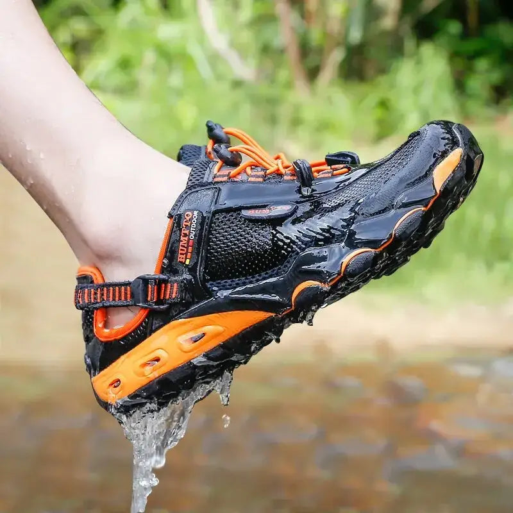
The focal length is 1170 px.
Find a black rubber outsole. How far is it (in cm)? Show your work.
Pixel: (320, 294)
Edge pixels: (123, 412), (482, 158)
Span in the image = √((482 - 123)² + (412 - 158)²) = 440 px
Physical span ≈ 28.3 cm
Depth = focal length · physical span / span in the image = 1170 · 28.3 / 440 = 75.3 cm
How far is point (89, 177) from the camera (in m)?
0.803
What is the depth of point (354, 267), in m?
0.739
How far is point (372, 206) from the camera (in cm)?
75.9
